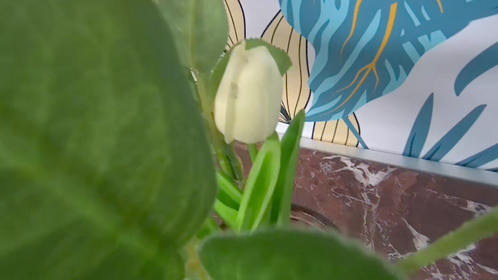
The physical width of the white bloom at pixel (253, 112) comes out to 2.8 cm.
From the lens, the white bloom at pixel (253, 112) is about 13.2 cm away.
